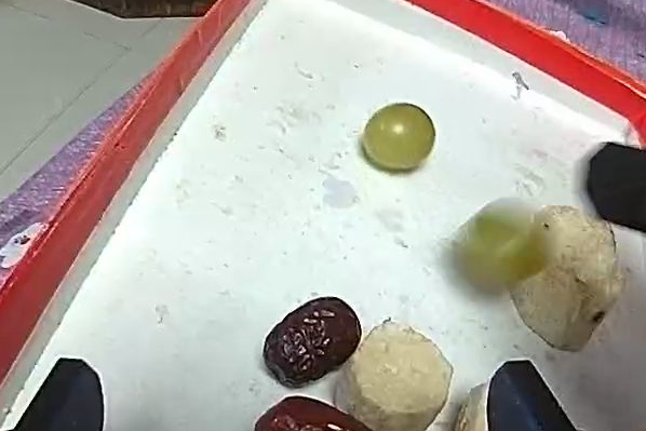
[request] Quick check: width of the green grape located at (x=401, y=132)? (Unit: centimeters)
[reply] 2.5 cm
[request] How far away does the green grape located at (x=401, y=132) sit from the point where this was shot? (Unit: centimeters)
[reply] 22.7 cm
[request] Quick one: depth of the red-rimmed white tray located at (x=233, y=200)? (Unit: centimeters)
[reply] 21.2 cm
